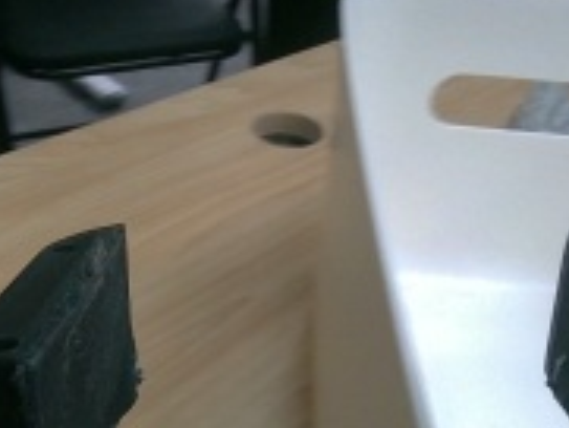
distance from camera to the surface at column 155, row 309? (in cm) 32.2 cm
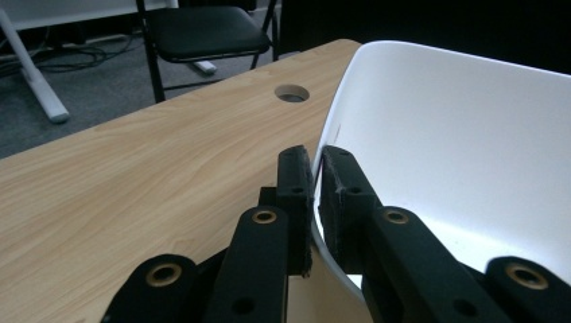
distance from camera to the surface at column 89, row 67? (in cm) 155.0 cm
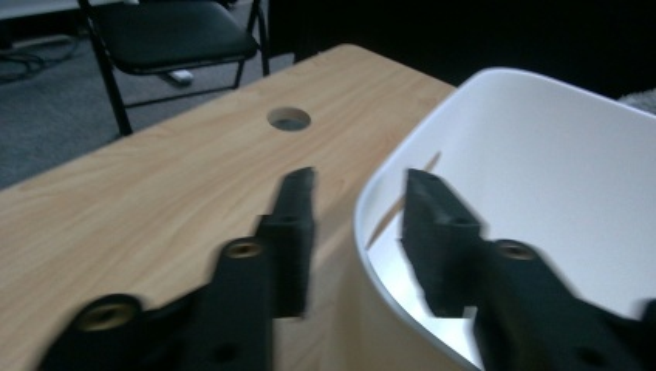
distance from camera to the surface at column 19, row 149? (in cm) 109.6 cm
